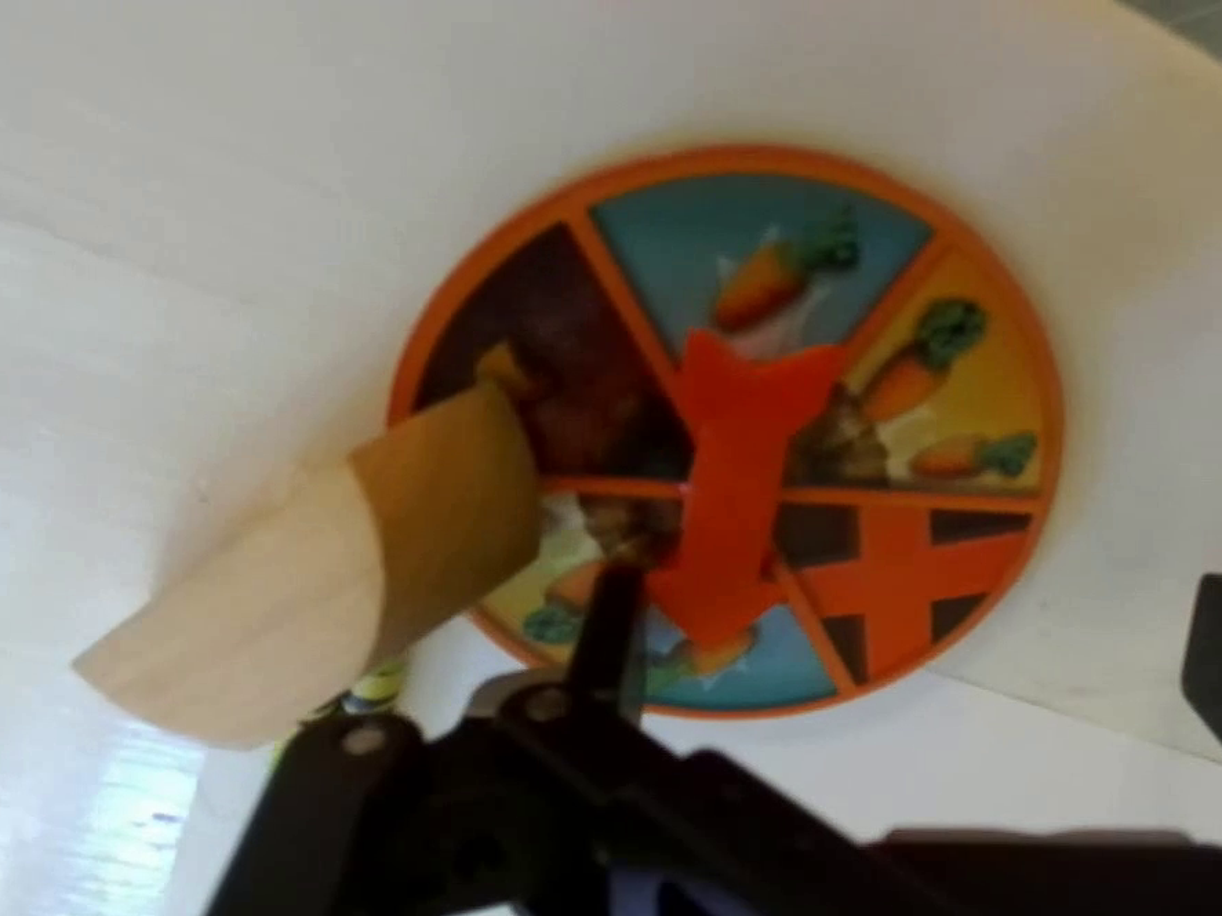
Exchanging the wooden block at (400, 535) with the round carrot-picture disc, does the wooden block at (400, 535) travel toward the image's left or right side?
Right

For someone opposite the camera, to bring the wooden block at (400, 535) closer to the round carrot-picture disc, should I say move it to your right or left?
Left

